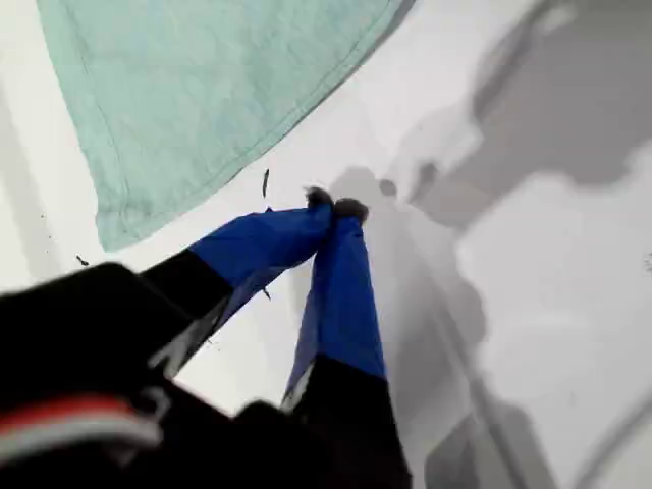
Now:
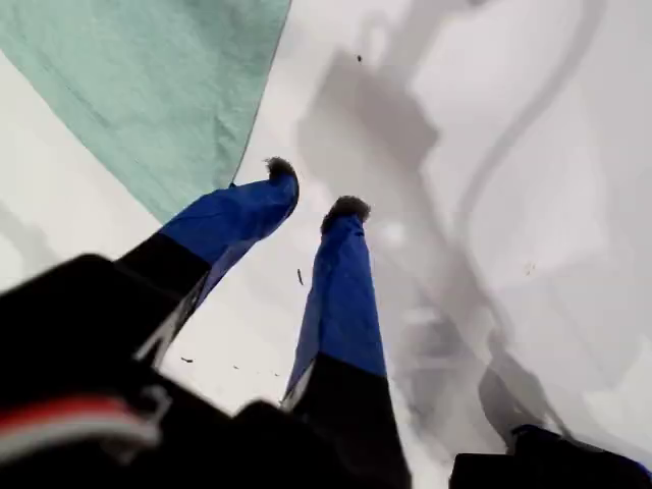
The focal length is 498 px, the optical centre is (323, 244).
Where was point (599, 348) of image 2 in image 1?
out of view
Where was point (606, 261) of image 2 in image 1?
out of view
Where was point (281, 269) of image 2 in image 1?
[240, 183]
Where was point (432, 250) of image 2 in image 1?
[459, 223]
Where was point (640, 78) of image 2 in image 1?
out of view
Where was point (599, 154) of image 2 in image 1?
out of view
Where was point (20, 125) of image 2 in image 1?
out of view
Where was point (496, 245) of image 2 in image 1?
[565, 247]
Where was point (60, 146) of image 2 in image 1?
out of view
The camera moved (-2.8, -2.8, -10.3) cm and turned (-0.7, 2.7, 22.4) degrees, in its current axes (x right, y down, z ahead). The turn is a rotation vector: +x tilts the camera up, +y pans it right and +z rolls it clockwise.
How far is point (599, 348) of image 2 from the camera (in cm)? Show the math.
Match in image 1: out of view, so can't triangulate
Depth by eye ≈ 25.8 cm
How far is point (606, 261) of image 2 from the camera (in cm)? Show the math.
Match in image 1: out of view, so can't triangulate
Depth by eye ≈ 24.1 cm
